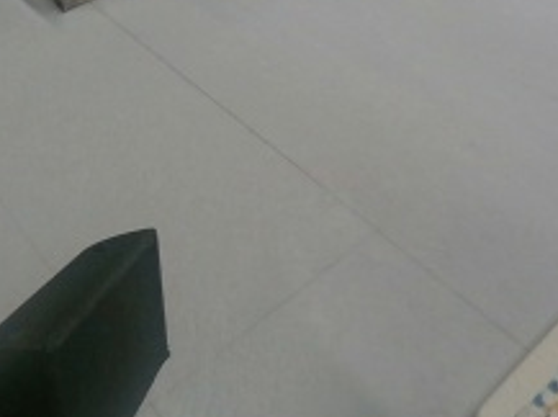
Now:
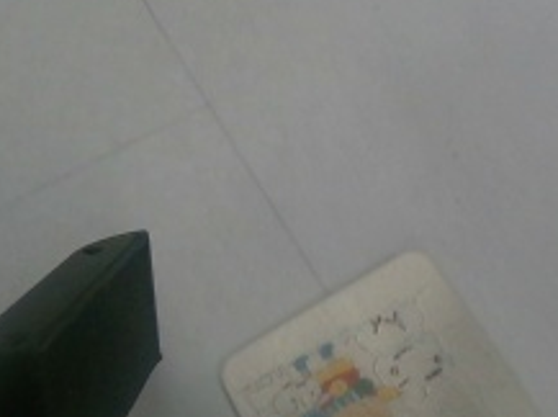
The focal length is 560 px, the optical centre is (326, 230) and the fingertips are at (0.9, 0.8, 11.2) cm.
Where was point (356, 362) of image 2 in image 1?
out of view
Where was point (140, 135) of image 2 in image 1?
[333, 261]
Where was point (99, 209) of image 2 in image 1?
[321, 321]
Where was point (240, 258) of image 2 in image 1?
[450, 335]
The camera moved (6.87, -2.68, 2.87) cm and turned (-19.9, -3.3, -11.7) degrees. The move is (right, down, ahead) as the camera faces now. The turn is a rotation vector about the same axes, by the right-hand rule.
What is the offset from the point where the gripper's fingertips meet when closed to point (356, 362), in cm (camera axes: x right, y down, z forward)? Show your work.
Match in image 1: out of view, so can't triangulate
Depth ≈ 13.2 cm
Right of the camera = (x - centre x) × depth / focal length = (356 - 326) × 13.2 / 560 = 0.7 cm
Down from the camera = (y - centre y) × depth / focal length = (362 - 230) × 13.2 / 560 = 3.1 cm
Offset = (right, down, depth) - fingertips = (0.7, 3.1, 13.2) - (0.9, 0.8, 11.2) = (-0.2, 2.3, 2.0) cm
Between the fingers? no
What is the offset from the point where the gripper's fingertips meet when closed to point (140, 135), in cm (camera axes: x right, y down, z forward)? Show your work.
Match in image 1: (333, 261)
Lens distortion: small
Without the rotation = (333, 261) rotated by (19.9, 3.3, 11.7) degrees = (380, 67)
Shift in x = 380 - 140 = 240 px
Pixels from centre = 380 - 326 = 54 px
Depth = (focal length × move right - pixels from centre × move ahead) / shift = (560 × 6.87 - 54 × 2.87) / 240 = (3847.2 - 154.98) / 240 = 3692.22 / 240 = 15.4 cm
Right of the camera = (x - centre x) × depth / focal length = (140 - 326) × 15.4 / 560 = -5.1 cm
Down from the camera = (y - centre y) × depth / focal length = (135 - 230) × 15.4 / 560 = -2.6 cm
Offset = (right, down, depth) - fingertips = (-5.1, -2.6, 15.4) - (0.9, 0.8, 11.2) = (-6.0, -3.4, 4.2) cm
Between the fingers? no
